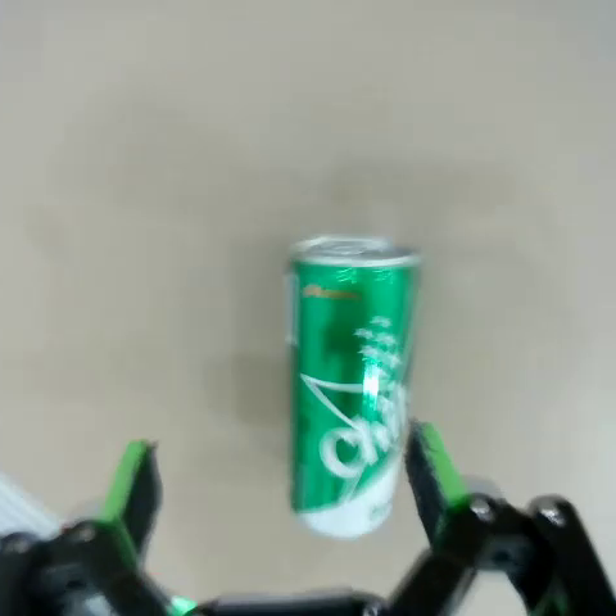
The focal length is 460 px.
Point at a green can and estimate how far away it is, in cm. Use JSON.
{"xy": [350, 285], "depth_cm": 16.3}
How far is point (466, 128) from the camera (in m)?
0.18
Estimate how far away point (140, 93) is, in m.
0.19
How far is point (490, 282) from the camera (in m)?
0.20
